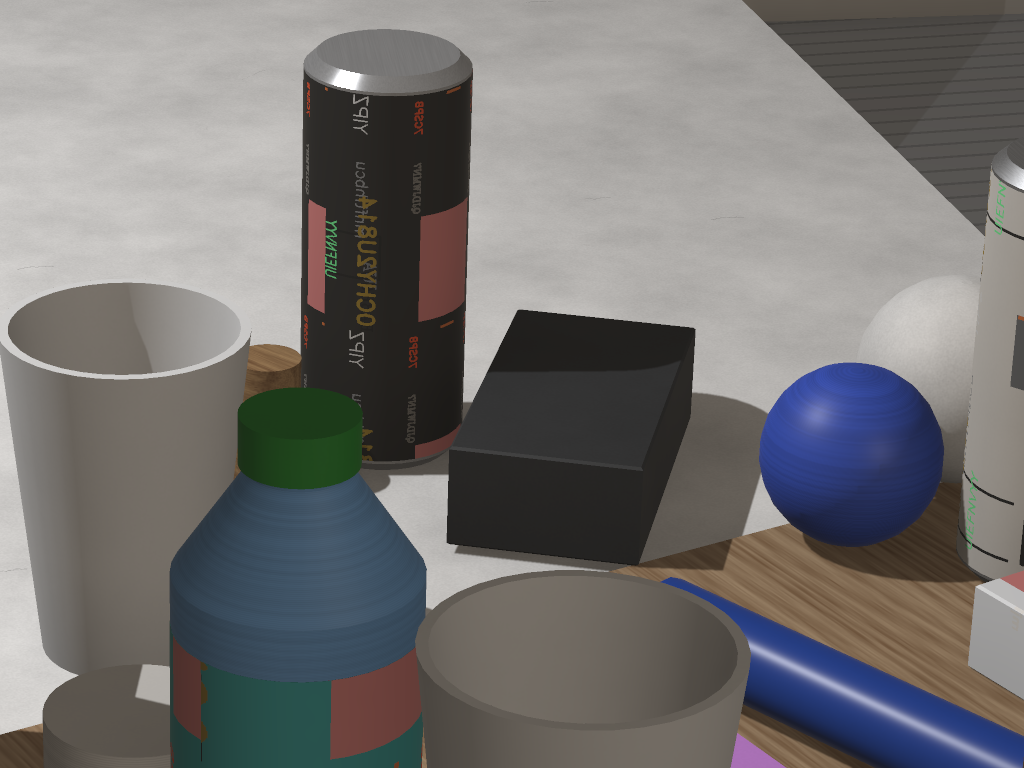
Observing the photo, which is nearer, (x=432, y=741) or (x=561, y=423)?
(x=432, y=741)

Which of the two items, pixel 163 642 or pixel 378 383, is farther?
pixel 378 383

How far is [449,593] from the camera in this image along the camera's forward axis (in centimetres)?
109.2

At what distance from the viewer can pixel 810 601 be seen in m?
1.089

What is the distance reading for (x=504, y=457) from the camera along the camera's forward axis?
1.099m

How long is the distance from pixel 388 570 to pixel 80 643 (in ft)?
0.617

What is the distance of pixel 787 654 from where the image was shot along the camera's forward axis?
39.67 inches

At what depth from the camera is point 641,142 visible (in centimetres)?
145.2

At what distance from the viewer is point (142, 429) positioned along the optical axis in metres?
0.994

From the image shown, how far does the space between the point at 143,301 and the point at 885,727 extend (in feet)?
0.812

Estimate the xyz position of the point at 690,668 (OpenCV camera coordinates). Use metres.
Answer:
(0.042, 0.067, 0.856)

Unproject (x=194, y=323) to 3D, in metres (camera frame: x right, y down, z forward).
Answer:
(-0.091, -0.017, 1.045)

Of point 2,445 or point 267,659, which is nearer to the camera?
point 267,659

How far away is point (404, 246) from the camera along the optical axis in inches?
44.61

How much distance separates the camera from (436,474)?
1.167 meters

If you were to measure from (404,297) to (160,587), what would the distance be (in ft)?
0.522

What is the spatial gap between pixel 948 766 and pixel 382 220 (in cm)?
27.2
